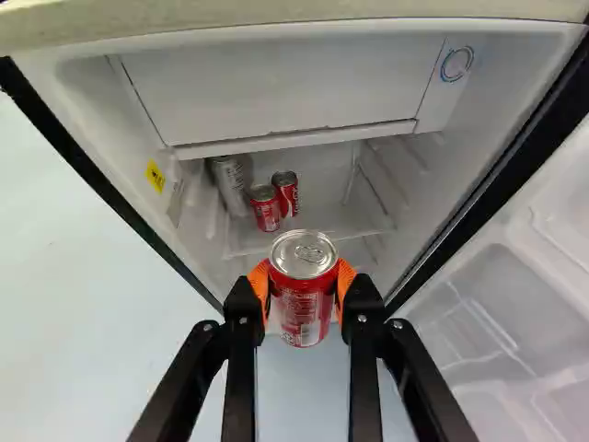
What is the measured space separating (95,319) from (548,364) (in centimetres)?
114.3

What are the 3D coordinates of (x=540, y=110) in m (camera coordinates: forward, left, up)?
(0.206, -0.234, 0.118)

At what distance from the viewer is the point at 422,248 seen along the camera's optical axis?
1.383ft

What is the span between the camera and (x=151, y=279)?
84.6 cm

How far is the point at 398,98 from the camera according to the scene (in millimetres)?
276

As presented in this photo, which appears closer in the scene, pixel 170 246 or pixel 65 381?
pixel 170 246

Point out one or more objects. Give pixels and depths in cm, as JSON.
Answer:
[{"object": "red can", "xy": [304, 298], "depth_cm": 16.4}]

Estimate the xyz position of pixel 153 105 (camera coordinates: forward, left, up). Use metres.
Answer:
(0.222, 0.154, 0.128)

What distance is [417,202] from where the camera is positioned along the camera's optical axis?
16.21 inches

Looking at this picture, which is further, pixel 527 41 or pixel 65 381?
pixel 65 381

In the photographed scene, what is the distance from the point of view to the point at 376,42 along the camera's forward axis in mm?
218

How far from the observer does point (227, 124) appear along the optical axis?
0.842 feet

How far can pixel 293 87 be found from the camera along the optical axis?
0.237 meters

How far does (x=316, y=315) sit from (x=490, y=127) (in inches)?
11.51

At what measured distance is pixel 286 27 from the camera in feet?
0.457

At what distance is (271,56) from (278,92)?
34 millimetres

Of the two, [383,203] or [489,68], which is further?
[383,203]

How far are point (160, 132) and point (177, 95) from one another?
0.052 meters
